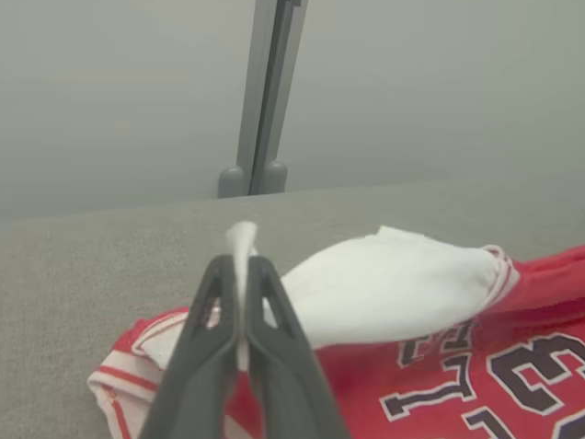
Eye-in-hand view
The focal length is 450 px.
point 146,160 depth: 603 millimetres
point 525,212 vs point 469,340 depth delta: 173 millimetres
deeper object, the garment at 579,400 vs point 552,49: point 552,49
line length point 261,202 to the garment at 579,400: 255 millimetres
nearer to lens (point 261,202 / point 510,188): point 261,202
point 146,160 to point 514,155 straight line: 705 millimetres
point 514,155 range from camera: 918 millimetres
